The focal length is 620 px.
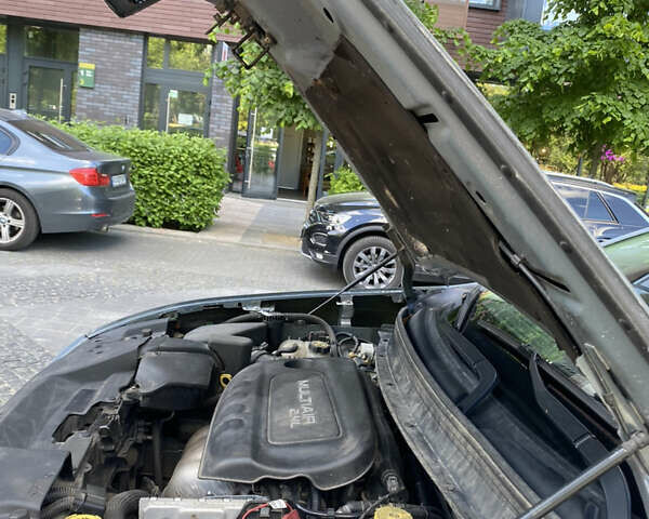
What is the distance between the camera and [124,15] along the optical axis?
254cm

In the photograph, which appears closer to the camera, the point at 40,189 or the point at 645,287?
the point at 645,287

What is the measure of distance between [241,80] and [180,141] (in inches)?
70.6

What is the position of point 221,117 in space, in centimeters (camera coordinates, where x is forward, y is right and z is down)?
(1556, -259, -357)

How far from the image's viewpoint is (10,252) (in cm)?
819

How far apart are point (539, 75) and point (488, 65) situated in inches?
41.8

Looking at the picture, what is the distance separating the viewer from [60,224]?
831 cm

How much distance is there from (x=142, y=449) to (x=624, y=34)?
8.32 meters

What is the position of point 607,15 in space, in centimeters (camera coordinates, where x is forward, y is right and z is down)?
(885, 404, -348)

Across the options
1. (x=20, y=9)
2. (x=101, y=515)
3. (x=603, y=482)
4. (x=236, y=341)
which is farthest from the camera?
(x=20, y=9)

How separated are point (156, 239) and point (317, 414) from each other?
27.9 ft

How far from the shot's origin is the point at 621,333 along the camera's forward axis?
1218mm

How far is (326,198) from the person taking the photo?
9.18 m

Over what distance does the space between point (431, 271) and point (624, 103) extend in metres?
7.78

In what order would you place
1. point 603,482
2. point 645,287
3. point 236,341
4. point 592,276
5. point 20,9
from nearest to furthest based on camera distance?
point 592,276 < point 603,482 < point 645,287 < point 236,341 < point 20,9

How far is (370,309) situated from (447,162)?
2.54m

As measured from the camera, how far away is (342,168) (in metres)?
12.5

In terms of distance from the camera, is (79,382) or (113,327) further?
(113,327)

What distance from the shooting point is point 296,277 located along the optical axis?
8852 mm

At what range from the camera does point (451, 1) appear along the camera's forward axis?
1363cm

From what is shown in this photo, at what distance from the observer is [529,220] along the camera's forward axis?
1.28 metres

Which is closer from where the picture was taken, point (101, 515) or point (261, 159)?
point (101, 515)

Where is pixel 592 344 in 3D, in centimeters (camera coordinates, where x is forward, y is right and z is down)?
(126, 55, 17)
